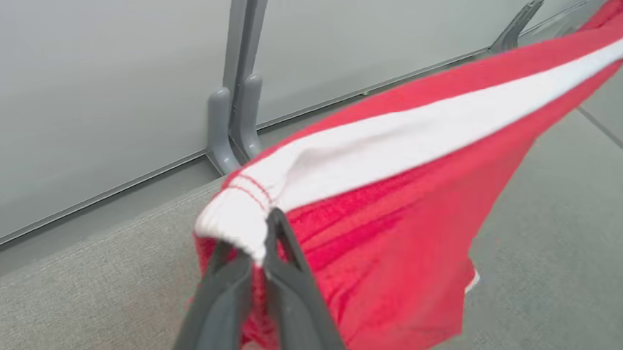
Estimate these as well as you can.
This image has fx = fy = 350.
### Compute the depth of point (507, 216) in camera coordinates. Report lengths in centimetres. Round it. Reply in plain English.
About 47 cm from the camera.

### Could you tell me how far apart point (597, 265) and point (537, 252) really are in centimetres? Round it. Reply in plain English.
Approximately 9 cm.

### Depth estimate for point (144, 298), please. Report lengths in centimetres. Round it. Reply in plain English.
It's about 28 cm away.

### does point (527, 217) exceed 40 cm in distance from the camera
yes

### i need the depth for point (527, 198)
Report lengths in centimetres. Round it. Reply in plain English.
Close to 50 cm.

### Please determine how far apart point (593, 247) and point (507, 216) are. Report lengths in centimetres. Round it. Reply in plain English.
approx 13 cm

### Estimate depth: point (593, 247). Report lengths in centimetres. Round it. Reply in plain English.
About 49 cm from the camera.

